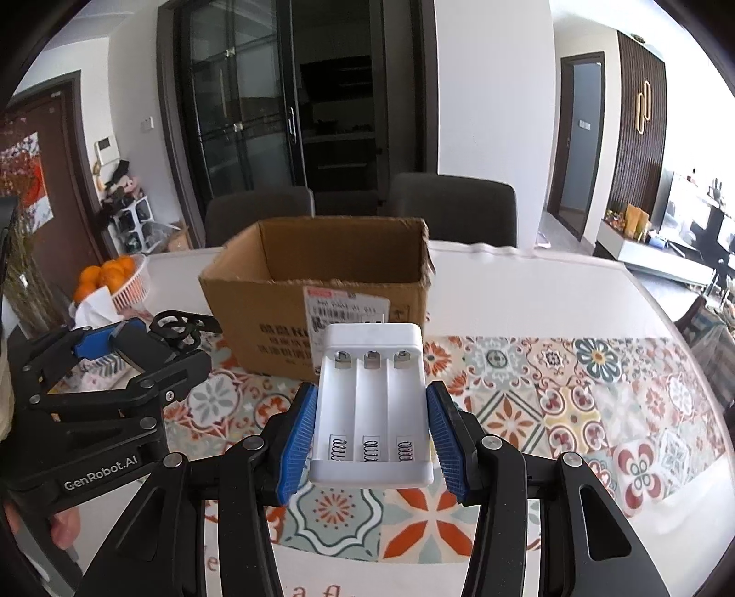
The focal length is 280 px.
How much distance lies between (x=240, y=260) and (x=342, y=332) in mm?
269

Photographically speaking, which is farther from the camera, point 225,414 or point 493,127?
point 493,127

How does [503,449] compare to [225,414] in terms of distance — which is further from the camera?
[225,414]

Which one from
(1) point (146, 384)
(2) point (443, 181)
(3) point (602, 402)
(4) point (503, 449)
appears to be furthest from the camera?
(2) point (443, 181)

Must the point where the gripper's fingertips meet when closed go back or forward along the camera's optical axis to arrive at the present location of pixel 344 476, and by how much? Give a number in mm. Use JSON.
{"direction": "back", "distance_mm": 35}

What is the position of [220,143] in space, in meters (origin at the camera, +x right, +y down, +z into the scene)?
(-0.907, -1.036, 1.285)

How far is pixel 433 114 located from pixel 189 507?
1.437 m

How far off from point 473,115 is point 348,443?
1.432 m

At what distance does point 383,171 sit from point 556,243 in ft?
6.267

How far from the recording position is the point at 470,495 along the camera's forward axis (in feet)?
0.197

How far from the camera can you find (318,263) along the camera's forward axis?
0.393 meters

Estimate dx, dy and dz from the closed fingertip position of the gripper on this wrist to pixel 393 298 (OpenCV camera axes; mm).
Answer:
(17, -51, 101)

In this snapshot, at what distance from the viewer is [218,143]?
1286 millimetres

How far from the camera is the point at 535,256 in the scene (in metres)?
0.566

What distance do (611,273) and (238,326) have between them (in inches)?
30.96

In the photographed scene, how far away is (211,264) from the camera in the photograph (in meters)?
0.281

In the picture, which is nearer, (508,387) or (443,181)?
(508,387)

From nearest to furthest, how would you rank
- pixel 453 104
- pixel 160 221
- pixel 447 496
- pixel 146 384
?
pixel 146 384 < pixel 447 496 < pixel 453 104 < pixel 160 221

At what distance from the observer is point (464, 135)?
3.585ft

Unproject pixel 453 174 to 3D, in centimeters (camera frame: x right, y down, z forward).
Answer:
(40.4, -69.8, 123.2)

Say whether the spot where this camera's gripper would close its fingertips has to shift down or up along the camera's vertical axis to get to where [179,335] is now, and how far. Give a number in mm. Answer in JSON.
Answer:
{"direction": "up", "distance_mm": 26}

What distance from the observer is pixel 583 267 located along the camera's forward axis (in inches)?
20.85

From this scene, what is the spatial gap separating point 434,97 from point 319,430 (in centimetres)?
139.9

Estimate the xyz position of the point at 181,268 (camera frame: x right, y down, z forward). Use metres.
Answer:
(-0.495, -0.124, 0.610)

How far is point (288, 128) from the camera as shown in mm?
1220

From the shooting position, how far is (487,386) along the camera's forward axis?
1.053 ft

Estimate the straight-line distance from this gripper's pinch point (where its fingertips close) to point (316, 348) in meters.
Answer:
0.171
